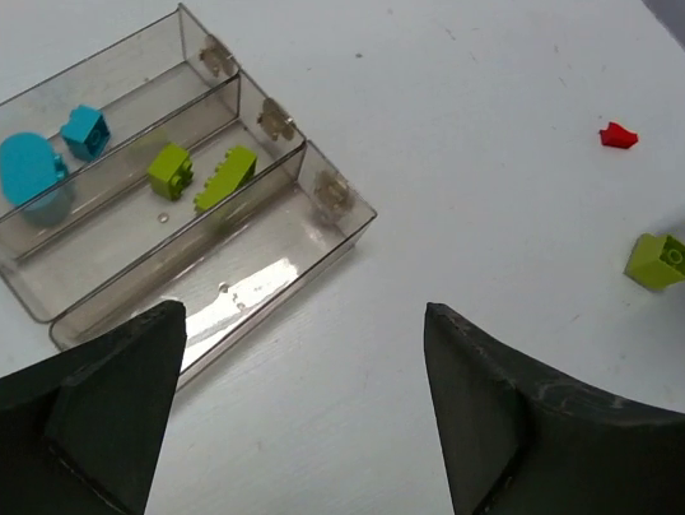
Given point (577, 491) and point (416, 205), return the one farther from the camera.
My answer is point (416, 205).
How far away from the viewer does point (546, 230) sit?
Roughly 485 millimetres.
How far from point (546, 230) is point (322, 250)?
221 millimetres or so.
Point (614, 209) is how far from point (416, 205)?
Close to 210 millimetres.
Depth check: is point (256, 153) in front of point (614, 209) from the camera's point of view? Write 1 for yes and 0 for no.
1
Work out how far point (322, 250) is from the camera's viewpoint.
Estimated at 428 millimetres.
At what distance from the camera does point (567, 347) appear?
Maybe 449 millimetres.
